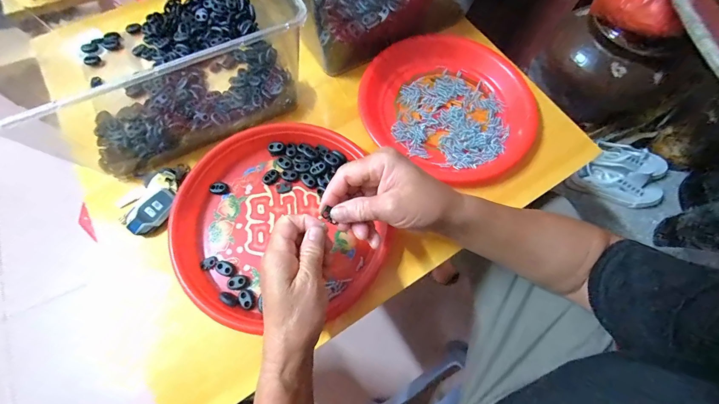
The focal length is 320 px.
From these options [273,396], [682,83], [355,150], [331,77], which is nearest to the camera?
[273,396]

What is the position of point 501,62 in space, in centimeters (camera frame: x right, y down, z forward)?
(20.8, -20.4, 46.5)

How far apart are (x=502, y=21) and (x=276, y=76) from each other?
959 millimetres

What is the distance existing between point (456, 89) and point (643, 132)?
0.836 meters

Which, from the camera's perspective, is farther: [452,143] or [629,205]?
[629,205]

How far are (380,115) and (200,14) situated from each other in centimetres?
31.3

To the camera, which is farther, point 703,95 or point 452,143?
point 703,95

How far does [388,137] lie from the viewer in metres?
0.423

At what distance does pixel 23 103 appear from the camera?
2.777 feet

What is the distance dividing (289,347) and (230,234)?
0.591 ft

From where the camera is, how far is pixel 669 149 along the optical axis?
0.905 m

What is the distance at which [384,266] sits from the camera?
0.365 metres

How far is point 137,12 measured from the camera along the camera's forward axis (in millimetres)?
489

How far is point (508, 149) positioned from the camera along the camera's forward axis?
16.29 inches

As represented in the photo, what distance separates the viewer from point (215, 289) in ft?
1.122

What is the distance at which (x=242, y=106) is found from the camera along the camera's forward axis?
41.9 centimetres

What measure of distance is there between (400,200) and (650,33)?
2.708 feet

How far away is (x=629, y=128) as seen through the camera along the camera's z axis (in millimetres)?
940

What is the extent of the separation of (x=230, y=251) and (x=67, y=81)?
36.6 centimetres

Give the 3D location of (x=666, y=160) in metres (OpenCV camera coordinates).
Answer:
(0.860, -0.115, 0.891)

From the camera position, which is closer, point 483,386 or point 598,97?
point 483,386

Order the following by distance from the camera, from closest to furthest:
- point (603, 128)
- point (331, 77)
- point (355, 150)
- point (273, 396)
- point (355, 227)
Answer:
point (273, 396)
point (355, 227)
point (355, 150)
point (331, 77)
point (603, 128)

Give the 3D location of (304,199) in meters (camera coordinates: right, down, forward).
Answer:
(-0.067, -0.003, 0.387)
